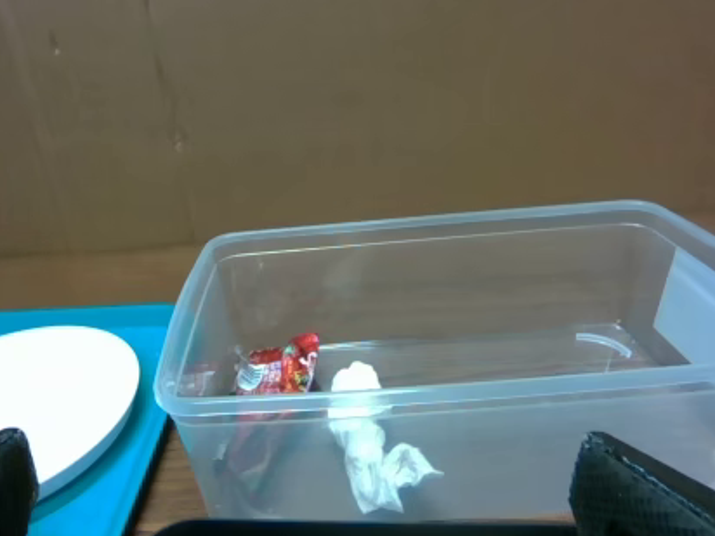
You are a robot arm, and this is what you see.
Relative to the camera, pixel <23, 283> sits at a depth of 56.9 centimetres.
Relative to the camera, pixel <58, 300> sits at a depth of 53.1 centimetres.
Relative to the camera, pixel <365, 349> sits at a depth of 44.1 centimetres.
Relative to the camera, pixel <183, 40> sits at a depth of 53.3 centimetres.
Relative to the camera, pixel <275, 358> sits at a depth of 40.2 centimetres.
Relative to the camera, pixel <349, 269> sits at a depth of 41.8 centimetres.
